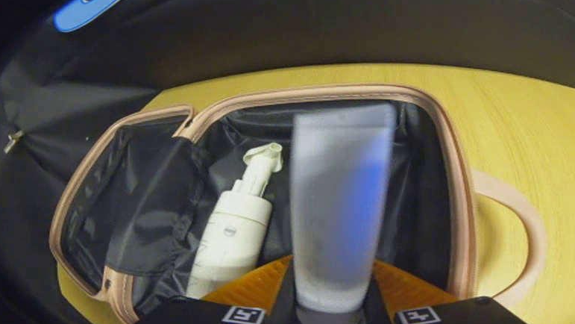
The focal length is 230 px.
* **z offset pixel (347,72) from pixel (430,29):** 10.6 centimetres
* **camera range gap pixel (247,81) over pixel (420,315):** 34.8 centimetres
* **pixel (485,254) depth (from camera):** 11.1 centimetres
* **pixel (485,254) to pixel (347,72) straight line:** 32.9 centimetres
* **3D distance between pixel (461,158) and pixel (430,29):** 26.1 centimetres
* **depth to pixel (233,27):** 30.6 centimetres
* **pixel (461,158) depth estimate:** 11.1 centimetres
